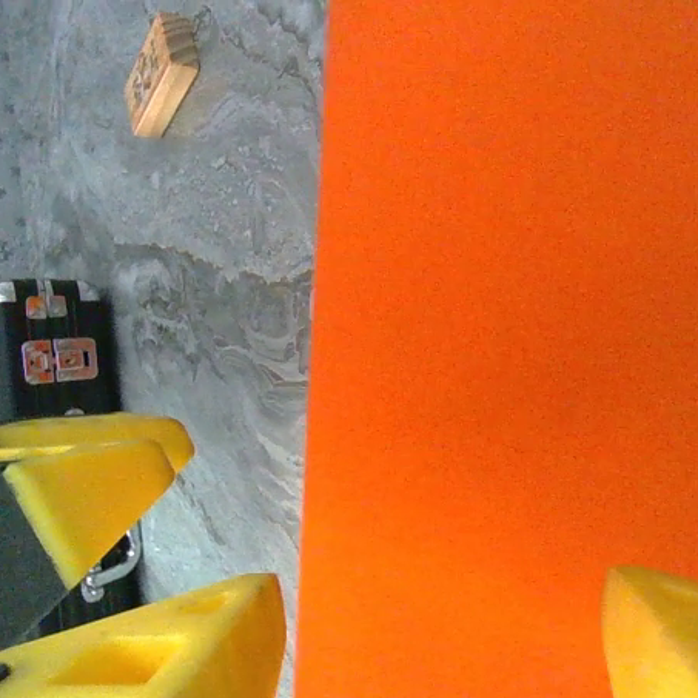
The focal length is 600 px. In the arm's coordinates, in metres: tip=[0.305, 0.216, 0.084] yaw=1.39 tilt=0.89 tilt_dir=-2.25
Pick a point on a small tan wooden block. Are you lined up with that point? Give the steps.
Small tan wooden block: at (162, 74)
Going straight down, the gripper lands at: (657, 507)
Error right in the image ≈ -0.235 m
Error up in the image ≈ 0.166 m
Image right, in the arm's axes = (cos(yaw), sin(yaw)) = (cos(1.39), sin(1.39)) = (0.180, 0.984)
Image up, in the arm's axes = (-sin(yaw), cos(yaw)) = (-0.984, 0.180)
Move = error right × image right + error up × image up = -0.235 × (0.180, 0.984) + 0.166 × (-0.984, 0.180) = (-0.206, -0.201) m
New position = tip + move = (0.305, 0.216) + (-0.206, -0.201) = (0.099, 0.015) m
Distance to move = √((-0.206)² + (-0.201)²) = 0.288 m
Lined up (within 0.02 m)? 0.288 ≥ 0.02, so no
